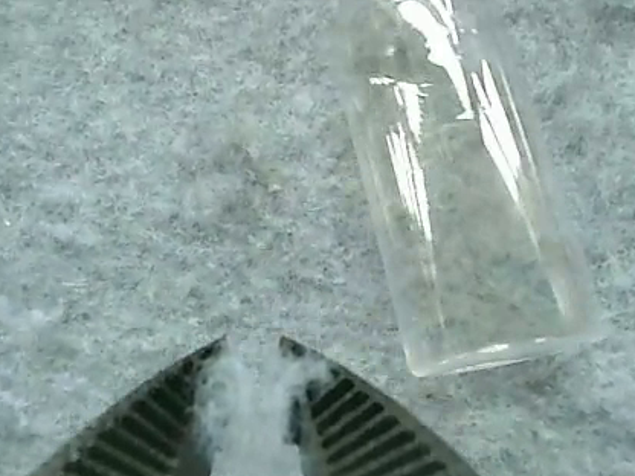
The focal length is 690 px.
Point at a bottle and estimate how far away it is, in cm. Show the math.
Position in the image: (480, 250)
Edge pixels: (358, 159), (535, 116)
Size in the image = √((535 − 358)² + (159 − 116)²) = 182 px
Physical size ≈ 4.8 cm
Depth = focal length × physical size ÷ size in the image = 690 × 4.8 ÷ 182 = 18.2 cm
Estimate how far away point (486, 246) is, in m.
0.177
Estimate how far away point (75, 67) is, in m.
0.198
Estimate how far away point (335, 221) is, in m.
0.182
